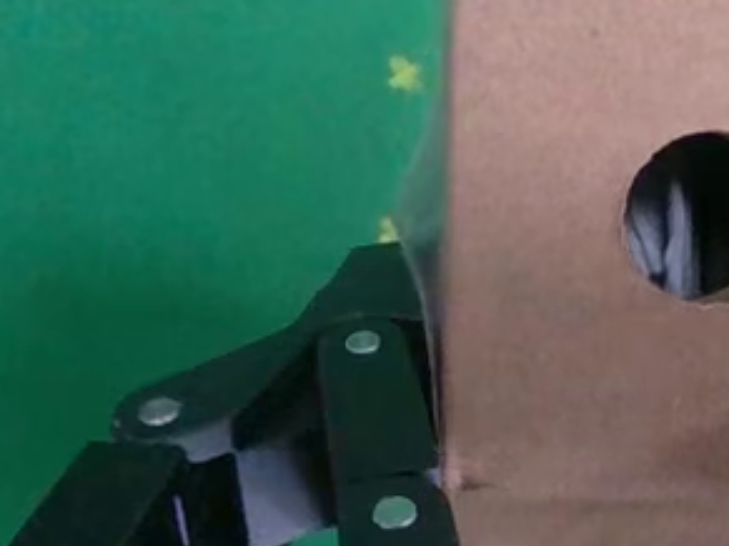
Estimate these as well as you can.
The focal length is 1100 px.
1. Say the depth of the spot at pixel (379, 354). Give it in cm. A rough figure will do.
12 centimetres
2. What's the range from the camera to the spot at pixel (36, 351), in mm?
398 millimetres
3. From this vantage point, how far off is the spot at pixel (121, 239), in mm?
392 millimetres
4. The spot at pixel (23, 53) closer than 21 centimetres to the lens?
No
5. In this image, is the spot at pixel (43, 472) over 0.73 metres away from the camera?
No
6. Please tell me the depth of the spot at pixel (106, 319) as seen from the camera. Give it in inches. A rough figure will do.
16 inches
